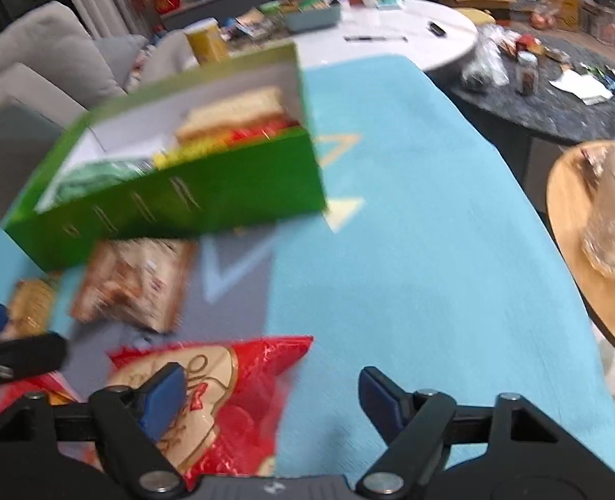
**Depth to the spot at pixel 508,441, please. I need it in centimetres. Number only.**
6.3

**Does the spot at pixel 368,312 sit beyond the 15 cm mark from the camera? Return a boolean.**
true

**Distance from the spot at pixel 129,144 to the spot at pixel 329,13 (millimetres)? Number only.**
680

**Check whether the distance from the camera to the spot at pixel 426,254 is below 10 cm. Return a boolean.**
false

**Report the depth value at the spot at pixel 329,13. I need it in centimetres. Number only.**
83.1

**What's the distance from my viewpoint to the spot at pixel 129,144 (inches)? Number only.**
16.6

